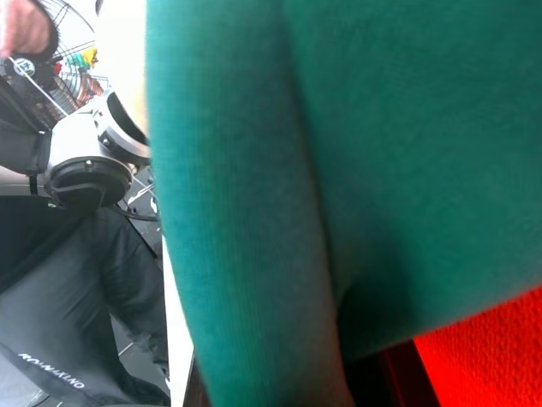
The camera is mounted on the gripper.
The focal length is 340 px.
1. distance from camera to the point at <461, 216> (inches)?
2.4 inches
2. In the actual world, the point at <461, 216> is how far from the point at <52, 350> (inches)?
32.2 inches
3. Tell me: the point at <52, 350> or the point at <348, 101>, which is nearer the camera?
the point at <348, 101>
4. What's the distance between the point at <44, 291> and the point at <93, 282> (inches)?
3.3 inches
5. Straight-line distance, the point at <175, 97> to the point at <348, 101> (inches)?
1.1 inches
6. How much distance separates the camera from the point at <175, 97> (inches)?
2.2 inches
7. Depth reading at the point at <366, 86> (inches)?
2.2 inches
